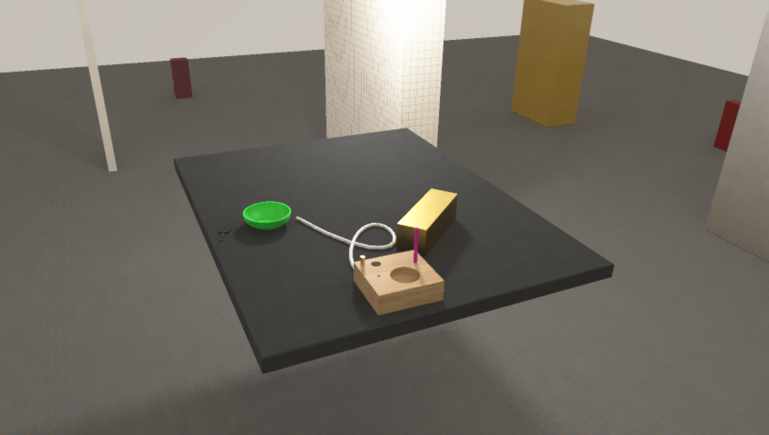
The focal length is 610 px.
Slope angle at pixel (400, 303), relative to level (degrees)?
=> 90°
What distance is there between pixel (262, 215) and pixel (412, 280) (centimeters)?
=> 39 cm
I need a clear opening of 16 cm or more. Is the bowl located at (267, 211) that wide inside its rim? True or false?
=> false
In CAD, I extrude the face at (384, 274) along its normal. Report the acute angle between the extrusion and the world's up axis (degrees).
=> 0°
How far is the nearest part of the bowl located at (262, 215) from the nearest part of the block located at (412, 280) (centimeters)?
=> 22 cm
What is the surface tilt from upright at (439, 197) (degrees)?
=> 90°
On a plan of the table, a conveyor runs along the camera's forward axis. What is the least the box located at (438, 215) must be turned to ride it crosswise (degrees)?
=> 66°
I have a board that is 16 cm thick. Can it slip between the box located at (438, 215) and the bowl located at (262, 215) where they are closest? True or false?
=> true
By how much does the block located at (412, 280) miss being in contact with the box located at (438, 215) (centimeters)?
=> 4 cm
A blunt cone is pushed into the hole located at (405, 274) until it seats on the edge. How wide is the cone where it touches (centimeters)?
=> 5 cm
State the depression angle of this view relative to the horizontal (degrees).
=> 27°
